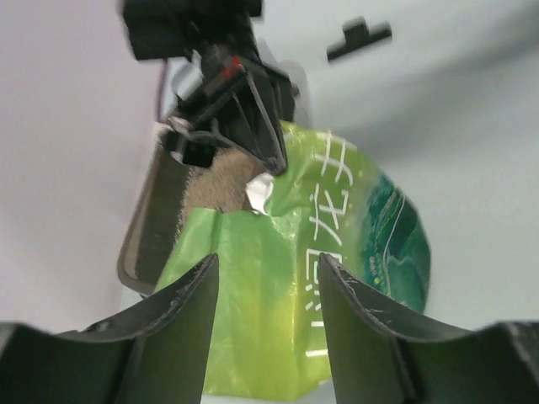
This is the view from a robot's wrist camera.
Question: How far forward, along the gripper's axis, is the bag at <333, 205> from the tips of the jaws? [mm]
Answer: 84 mm

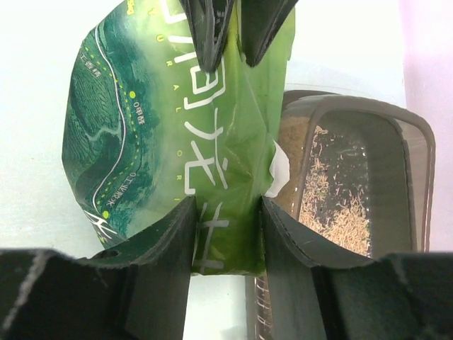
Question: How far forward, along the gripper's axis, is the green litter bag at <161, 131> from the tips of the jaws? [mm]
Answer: 45 mm

